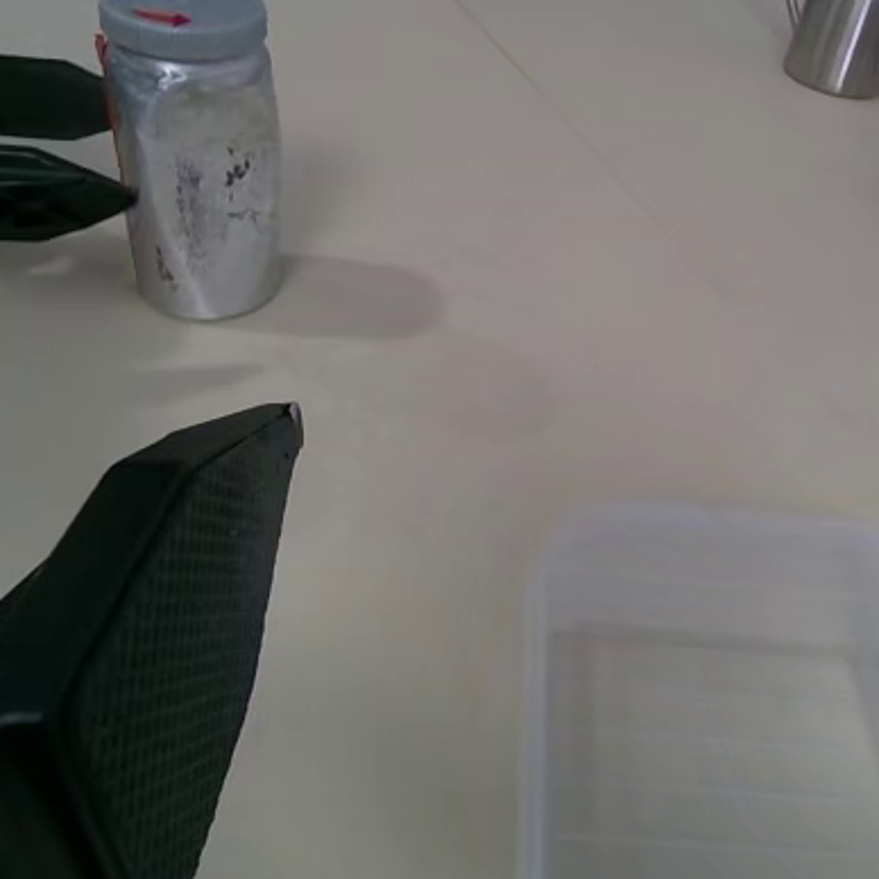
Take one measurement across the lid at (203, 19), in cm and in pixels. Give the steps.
Actual span ≈ 4.8 cm
Edges: (100, 19), (266, 19)
Span in the image = 266 - 100 = 166 px
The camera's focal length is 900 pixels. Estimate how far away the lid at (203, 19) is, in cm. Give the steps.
Depth = focal length · actual span / span in the image = 900 · 4.8 / 166 = 26.0 cm
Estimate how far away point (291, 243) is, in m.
0.375
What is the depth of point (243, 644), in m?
0.083
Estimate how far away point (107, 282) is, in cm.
33.6
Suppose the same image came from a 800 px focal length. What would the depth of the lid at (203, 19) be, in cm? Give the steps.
Depth = focal length · actual span / span in the image = 800 · 4.8 / 166 = 23.1 cm
